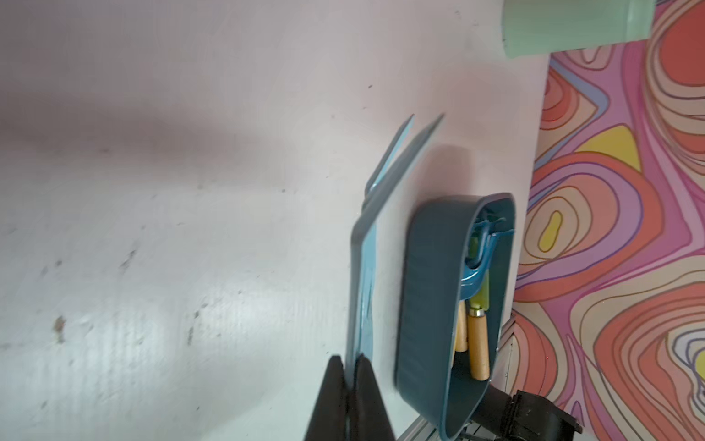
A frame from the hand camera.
pixel column 547, row 219 rearward offset from pixel column 436, row 67 (mm) ... 420
pixel column 487, row 365 depth (mm) ... 406
depth reading for pixel column 177, row 30 (mm) ... 136
pixel column 144, row 416 depth estimate (mm) ... 160
lens-to-pixel column 667, row 148 distance (mm) ... 595
